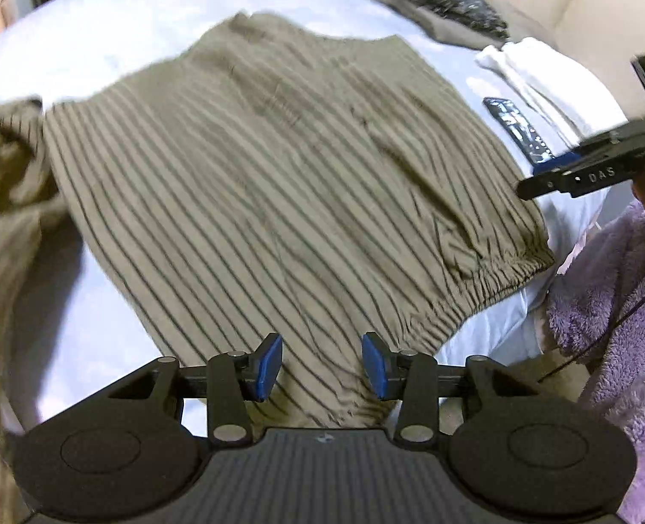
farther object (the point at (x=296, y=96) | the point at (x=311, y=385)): the point at (x=296, y=96)
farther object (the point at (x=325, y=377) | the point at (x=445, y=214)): the point at (x=445, y=214)
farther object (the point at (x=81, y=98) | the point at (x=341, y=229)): the point at (x=81, y=98)
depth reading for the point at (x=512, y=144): 35.1 cm
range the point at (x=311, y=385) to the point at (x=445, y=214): 16.3 cm
